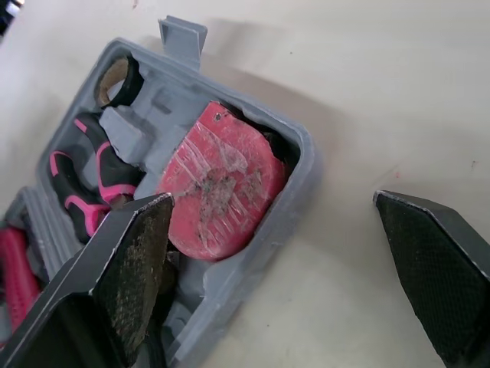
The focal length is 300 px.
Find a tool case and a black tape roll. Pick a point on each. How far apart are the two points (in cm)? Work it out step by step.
Tool case: pixel (145, 130), depth ≈ 16.5 cm
Black tape roll: pixel (125, 69), depth ≈ 18.8 cm
Gap in the image plane ≈ 4.8 cm
Depth gap = 18.8 - 16.5 = 2.3 cm
Straight-line distance = √(gap in the image plane² + depth gap²) = √(4.8² + 2.3²) = 5.3 cm
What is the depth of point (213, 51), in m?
0.162
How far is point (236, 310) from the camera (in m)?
0.112
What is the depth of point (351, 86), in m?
0.111
